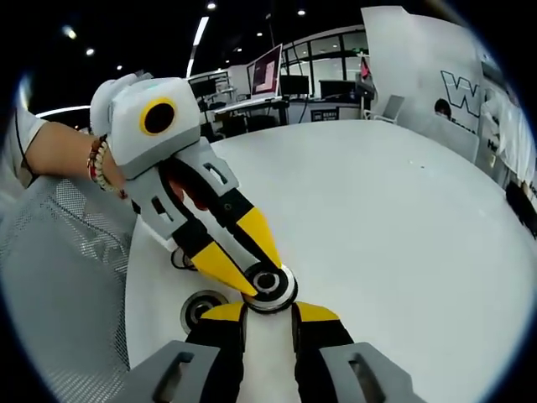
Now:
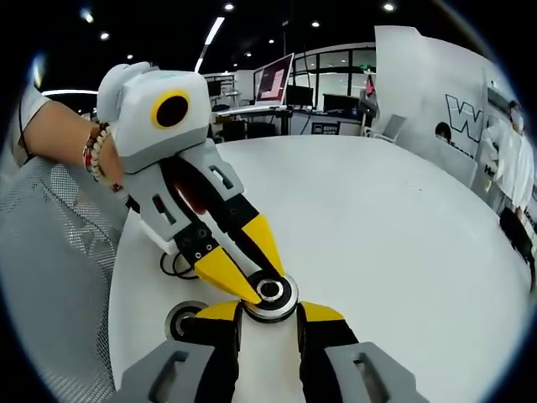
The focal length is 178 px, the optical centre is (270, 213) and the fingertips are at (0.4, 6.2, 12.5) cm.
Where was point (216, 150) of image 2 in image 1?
[210, 148]
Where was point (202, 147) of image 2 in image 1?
[197, 146]
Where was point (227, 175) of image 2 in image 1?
[222, 171]
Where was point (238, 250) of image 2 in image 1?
[237, 243]
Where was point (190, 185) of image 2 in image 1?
[189, 185]
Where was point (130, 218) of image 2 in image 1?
[139, 221]
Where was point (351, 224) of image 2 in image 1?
[352, 206]
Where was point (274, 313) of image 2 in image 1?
[271, 304]
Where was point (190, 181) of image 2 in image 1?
[189, 178]
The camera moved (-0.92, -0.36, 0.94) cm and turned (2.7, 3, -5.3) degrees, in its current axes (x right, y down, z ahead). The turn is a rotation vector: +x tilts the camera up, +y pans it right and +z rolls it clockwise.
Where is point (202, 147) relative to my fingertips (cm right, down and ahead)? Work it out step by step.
Same point in image 1: (197, 146)
Lens distortion: too large to triangulate
Estimated depth ~ 13.1 cm
Right of the camera ~ -5.5 cm
Down from the camera ~ -5.4 cm
From the fingertips = (right, down, depth) - fingertips = (-5.5, -5.4, 13.1) - (0.4, 6.2, 12.5) = (-5.9, -11.6, 0.6) cm
Between the fingers? no
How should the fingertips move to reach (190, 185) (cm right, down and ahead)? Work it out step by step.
Same point in image 1: (189, 185)
Lens distortion: small
Without the rotation = (189, 185) rotated by (-2.7, -3, 5.3) degrees = (181, 185)
Shift in x = 181 - 190 = -9 px, too small to triangulate
Estimated depth ~ 14.0 cm
Right of the camera ~ -6.9 cm
Down from the camera ~ -2.4 cm
From the fingertips = (right, down, depth) - fingertips = (-6.9, -2.4, 14.0) - (0.4, 6.2, 12.5) = (-7.3, -8.6, 1.5) cm
Between the fingers? no
